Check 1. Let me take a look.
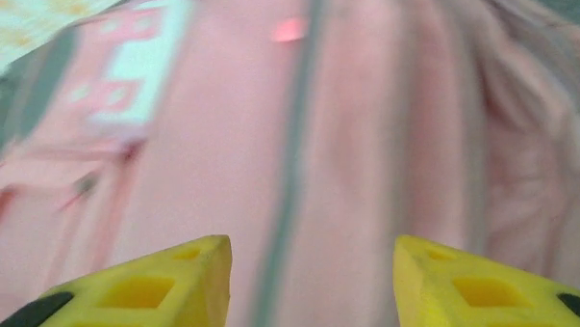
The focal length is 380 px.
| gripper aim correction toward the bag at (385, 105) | right 3.2 cm, up 0.2 cm |
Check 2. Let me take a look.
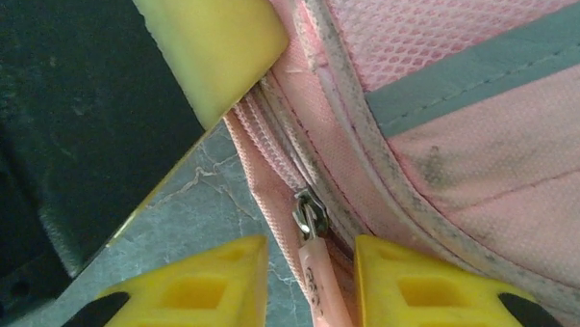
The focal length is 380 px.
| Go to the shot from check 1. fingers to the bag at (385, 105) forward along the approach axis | 8.2 cm |
